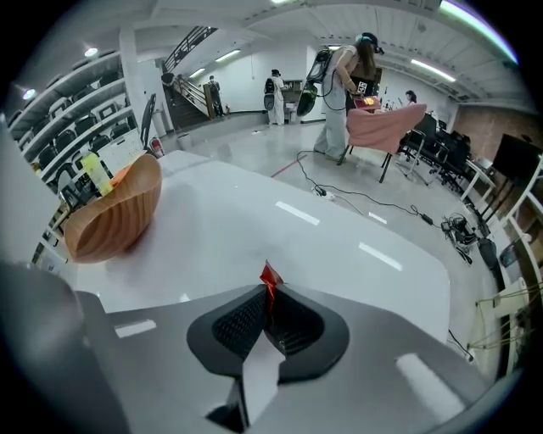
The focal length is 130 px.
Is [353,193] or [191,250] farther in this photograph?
[353,193]

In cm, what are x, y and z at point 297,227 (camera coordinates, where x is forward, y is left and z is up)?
(17.5, -3.5, -0.9)

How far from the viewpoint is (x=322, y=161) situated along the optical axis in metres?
1.319

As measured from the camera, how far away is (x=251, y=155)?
4.868 ft

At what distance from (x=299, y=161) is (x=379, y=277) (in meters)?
1.400

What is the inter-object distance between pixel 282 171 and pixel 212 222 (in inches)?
43.15

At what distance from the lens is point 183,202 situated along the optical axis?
0.737ft

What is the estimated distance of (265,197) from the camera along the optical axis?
0.727 ft

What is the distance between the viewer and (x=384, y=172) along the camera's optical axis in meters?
0.995

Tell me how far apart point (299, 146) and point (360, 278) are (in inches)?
77.31

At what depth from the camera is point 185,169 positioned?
1.079 ft

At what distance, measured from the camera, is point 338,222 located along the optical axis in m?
0.178

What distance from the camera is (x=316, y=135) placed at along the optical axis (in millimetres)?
2190

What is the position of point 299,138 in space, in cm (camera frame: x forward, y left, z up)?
(198.9, -46.9, 144.2)

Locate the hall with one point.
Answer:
(344, 93)

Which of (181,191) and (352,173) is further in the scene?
(352,173)

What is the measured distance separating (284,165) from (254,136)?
4.735ft

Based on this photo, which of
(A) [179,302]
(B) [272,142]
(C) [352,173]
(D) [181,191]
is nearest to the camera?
(A) [179,302]
